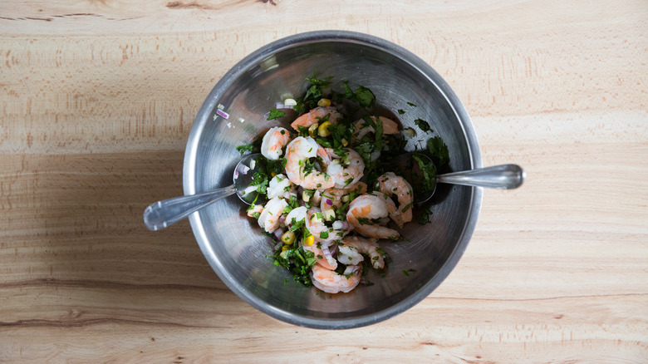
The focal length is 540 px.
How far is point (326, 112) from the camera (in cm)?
51.3
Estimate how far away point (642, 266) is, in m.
0.572
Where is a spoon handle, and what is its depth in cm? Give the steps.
Position in the image: (180, 207)
Edges: (144, 221), (234, 188)
Span in the image = √((234 - 144)² + (221 - 188)²) = 96 px
Physical span ≈ 7.3 cm
Distance from the camera = focal length × physical span / span in the image = 540 × 7.3 / 96 = 41.1 cm
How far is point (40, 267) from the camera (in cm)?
57.6
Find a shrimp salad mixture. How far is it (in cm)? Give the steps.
Position in the image: (336, 184)
Edges: (320, 288), (351, 89)
Span in the image = √((351 - 320)² + (288 - 89)²) = 201 px
Physical span ≈ 19.0 cm
Distance from the camera = focal length × physical span / span in the image = 540 × 19.0 / 201 = 51.0 cm
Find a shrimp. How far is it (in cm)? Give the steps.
Position in the image: (402, 194)
Edges: (389, 172), (408, 222)
Span in the image = √((408 - 389)² + (222 - 172)²) = 53 px
Physical span ≈ 4.9 cm
Distance from the camera = focal length × physical span / span in the image = 540 × 4.9 / 53 = 49.9 cm
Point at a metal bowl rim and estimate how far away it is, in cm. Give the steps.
Position in the image: (340, 38)
Edges: (282, 38), (382, 320)
Span in the image = √((382 - 282)² + (320 - 38)²) = 299 px
Physical span ≈ 23.9 cm
Distance from the camera = focal length × physical span / span in the image = 540 × 23.9 / 299 = 43.2 cm
